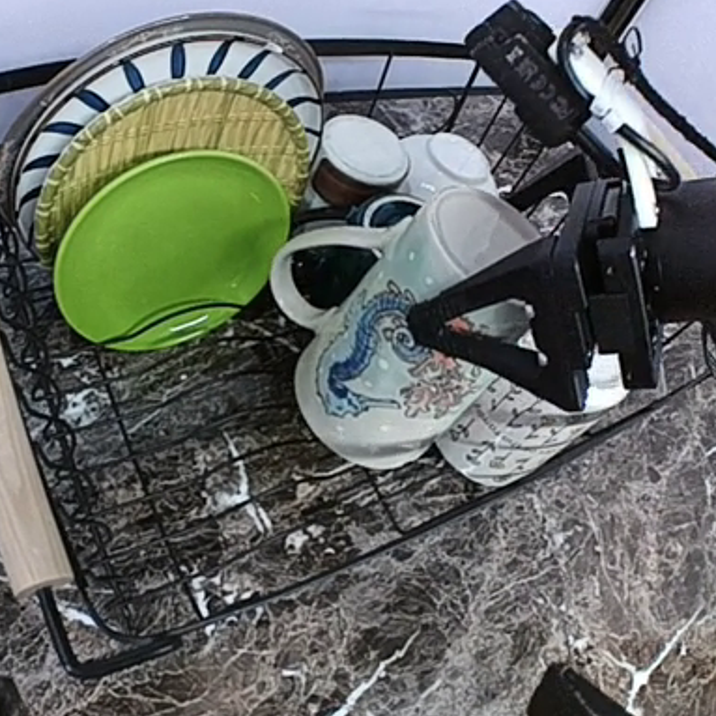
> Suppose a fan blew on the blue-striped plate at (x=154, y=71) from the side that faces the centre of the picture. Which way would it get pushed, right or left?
left
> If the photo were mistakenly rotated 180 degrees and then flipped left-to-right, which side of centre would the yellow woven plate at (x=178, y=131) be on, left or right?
left
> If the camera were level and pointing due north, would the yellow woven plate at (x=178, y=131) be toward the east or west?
west
